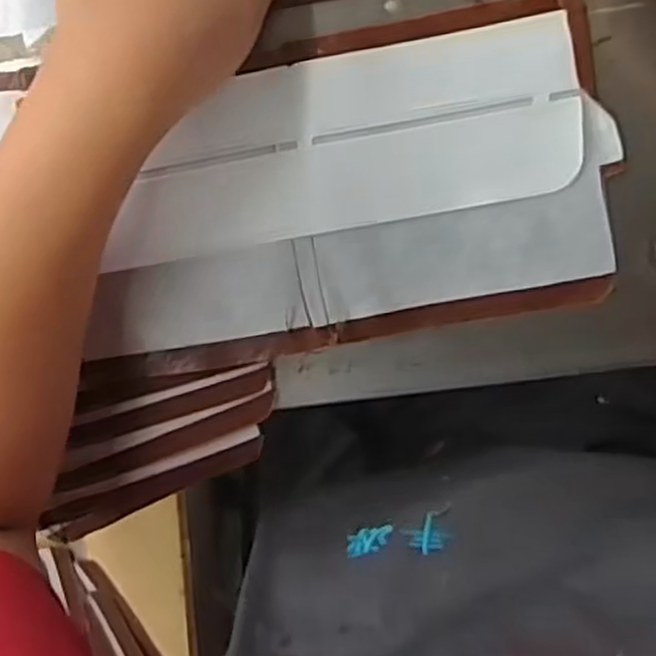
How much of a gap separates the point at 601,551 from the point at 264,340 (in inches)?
5.42

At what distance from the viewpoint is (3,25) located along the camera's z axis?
1.027 feet

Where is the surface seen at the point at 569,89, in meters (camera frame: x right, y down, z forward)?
(0.092, -0.096, 0.320)

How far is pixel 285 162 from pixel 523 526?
0.520 ft

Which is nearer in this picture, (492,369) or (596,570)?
(596,570)

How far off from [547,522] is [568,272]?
0.102 metres

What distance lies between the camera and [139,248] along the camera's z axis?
1.029 ft

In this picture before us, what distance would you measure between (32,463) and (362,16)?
0.743ft

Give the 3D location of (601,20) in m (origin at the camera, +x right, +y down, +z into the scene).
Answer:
(0.105, -0.124, 0.321)

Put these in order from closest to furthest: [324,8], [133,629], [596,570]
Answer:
[596,570] → [324,8] → [133,629]

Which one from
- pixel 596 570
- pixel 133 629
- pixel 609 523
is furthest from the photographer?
pixel 133 629

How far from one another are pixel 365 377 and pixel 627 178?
0.427ft

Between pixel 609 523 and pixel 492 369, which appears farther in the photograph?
pixel 492 369

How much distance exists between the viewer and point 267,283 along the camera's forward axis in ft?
1.039

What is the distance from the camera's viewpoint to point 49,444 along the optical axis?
307mm

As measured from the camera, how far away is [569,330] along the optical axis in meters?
0.337

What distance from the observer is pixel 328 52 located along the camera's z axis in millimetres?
312

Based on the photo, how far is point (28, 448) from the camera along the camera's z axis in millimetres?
297

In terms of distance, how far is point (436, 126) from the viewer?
0.320 metres

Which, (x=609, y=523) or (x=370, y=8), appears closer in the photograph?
(x=609, y=523)

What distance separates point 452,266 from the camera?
0.326 metres

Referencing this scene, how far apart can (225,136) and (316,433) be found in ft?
0.840

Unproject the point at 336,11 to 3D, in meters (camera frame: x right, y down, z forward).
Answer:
(0.002, -0.132, 0.315)
